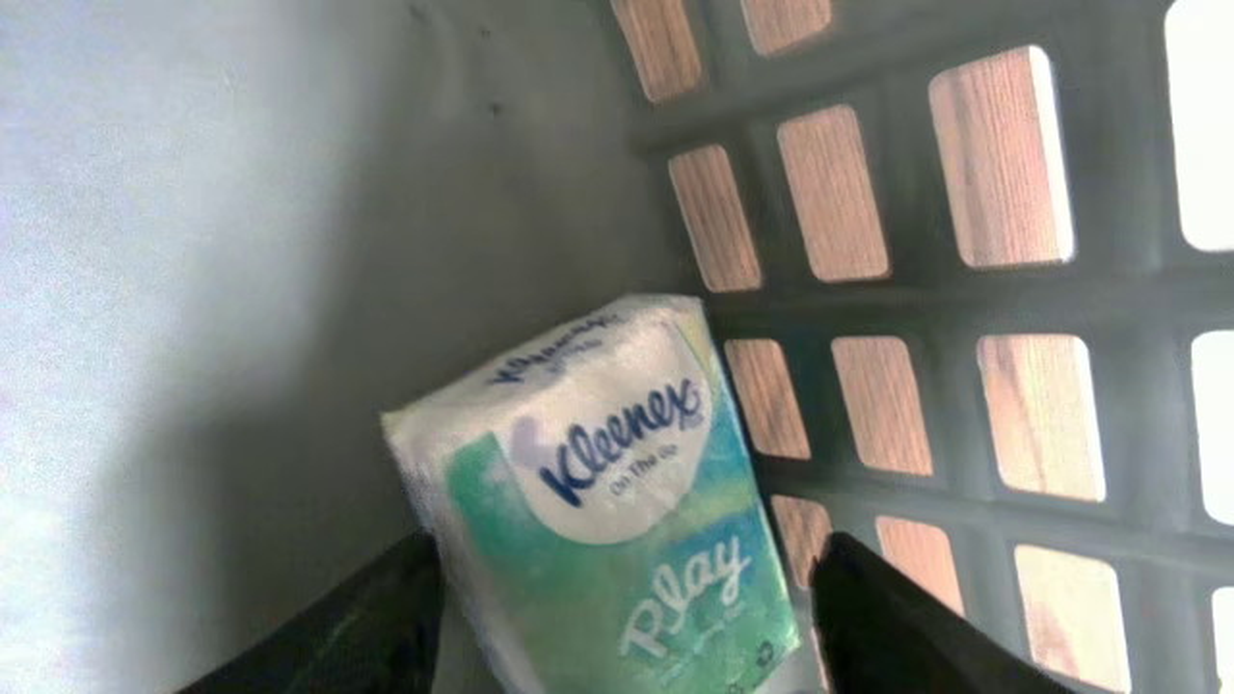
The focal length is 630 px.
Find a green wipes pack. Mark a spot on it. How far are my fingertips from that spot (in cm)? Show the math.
Where the fingertips would meet: at (615, 569), depth ≈ 9.5 cm
Green wipes pack: at (571, 453), depth ≈ 8.8 cm
Forward = object depth - fingertip depth = 8.8 - 9.5 = -0.7 cm
Right of the fingertips ≈ -0.6 cm
Down from the fingertips ≈ -1.9 cm
Total distance = √(forward² + right² + down²) = √((-0.7)² + (-0.6)² + (-1.9)²) = 2.1 cm
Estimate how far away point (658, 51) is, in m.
0.102
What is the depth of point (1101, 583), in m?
0.087
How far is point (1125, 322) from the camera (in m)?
0.073
